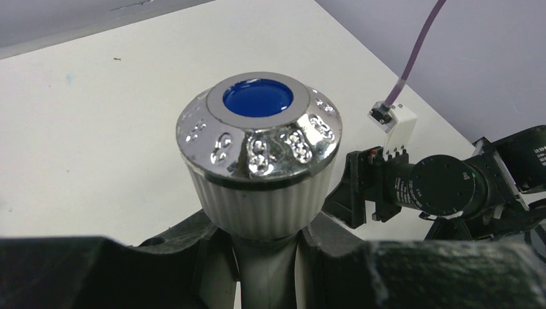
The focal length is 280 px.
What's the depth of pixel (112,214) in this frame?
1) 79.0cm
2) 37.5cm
2)
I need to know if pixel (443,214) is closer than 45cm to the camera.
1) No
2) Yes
2)
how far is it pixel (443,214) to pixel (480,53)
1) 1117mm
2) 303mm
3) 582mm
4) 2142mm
3)
